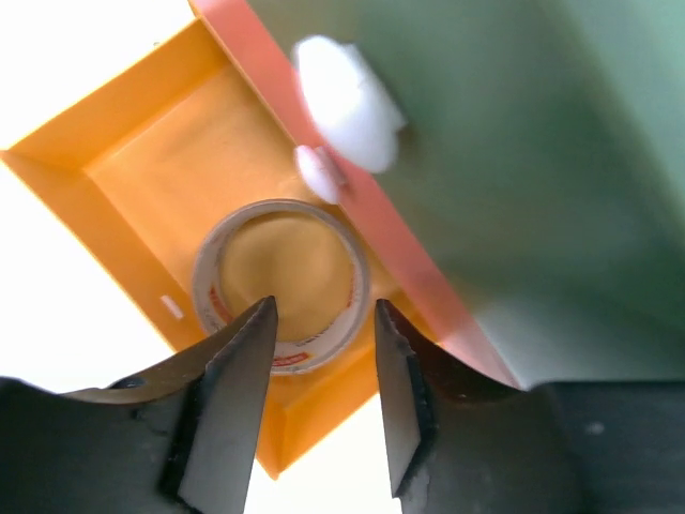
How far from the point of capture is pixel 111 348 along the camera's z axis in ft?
0.78

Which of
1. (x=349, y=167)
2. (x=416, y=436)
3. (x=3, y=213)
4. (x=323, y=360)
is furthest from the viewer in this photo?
(x=3, y=213)

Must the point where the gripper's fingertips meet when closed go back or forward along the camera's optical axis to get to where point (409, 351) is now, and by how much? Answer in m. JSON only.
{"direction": "back", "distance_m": 0.053}

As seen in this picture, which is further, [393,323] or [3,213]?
[3,213]

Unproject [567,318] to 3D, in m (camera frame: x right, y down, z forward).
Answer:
(0.035, 0.009, 0.065)

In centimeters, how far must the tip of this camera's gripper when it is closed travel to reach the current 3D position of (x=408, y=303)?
11.4

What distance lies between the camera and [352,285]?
9.76 inches

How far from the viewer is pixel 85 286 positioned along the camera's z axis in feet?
0.76

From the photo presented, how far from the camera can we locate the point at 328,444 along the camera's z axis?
10.09 inches

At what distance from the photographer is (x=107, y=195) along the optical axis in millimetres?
232

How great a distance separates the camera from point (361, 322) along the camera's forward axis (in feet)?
0.68

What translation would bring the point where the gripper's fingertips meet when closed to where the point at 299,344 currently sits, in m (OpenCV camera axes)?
(-0.019, 0.030, 0.094)

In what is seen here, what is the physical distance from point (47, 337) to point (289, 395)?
0.14m

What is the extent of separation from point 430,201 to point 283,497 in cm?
23.8

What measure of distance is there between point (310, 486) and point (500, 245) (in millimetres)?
239

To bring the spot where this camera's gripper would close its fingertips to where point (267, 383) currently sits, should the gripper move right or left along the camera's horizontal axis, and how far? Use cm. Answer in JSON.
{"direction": "left", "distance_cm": 1.8}

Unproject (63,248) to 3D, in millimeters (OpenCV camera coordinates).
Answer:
(-155, -8, 231)

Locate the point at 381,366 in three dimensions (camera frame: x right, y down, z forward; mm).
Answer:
(12, 32, 130)

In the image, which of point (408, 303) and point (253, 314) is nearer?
point (253, 314)

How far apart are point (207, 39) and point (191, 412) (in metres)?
0.18

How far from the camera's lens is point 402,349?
0.321ft

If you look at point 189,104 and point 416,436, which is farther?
point 189,104

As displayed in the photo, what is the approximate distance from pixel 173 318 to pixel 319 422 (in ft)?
0.29

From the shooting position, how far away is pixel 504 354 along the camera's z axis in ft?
0.35

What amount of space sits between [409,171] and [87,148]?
19.9 centimetres

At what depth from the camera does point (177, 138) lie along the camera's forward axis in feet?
0.77

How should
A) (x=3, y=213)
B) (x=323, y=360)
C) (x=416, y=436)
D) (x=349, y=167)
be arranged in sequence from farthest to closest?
(x=3, y=213) > (x=323, y=360) > (x=349, y=167) > (x=416, y=436)
